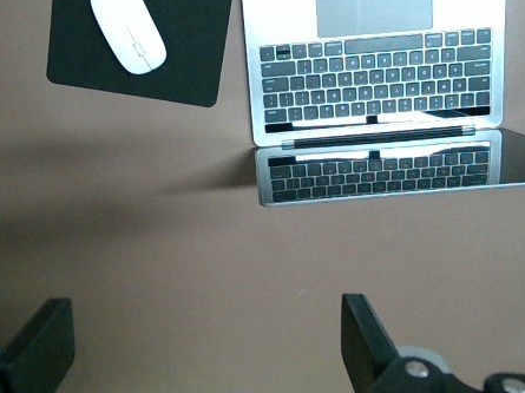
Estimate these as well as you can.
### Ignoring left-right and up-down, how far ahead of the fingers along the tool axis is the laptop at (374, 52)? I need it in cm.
38.4 cm

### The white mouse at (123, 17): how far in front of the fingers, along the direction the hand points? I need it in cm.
36.2 cm

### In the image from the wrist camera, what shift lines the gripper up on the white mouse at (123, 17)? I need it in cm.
left 11.9 cm; up 16.2 cm

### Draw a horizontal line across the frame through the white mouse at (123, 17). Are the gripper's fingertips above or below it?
below

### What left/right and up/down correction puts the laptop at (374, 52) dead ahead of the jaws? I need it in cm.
right 16.9 cm; up 12.4 cm

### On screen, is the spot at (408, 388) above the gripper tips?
no

